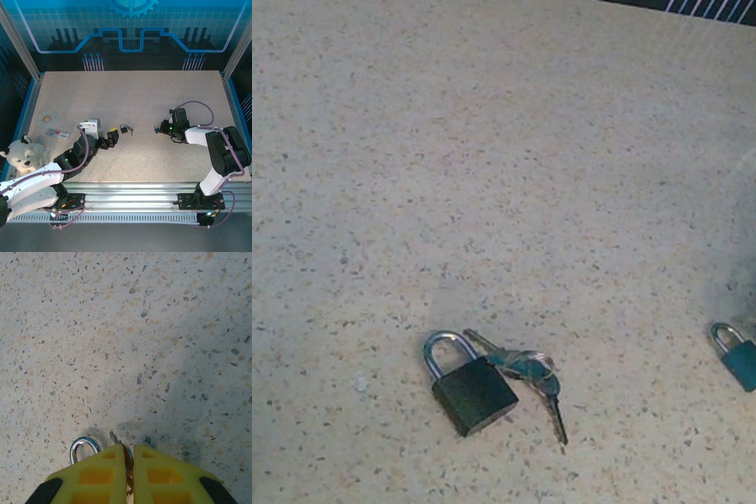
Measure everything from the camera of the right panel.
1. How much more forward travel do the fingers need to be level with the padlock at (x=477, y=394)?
Approx. 14.2 cm.
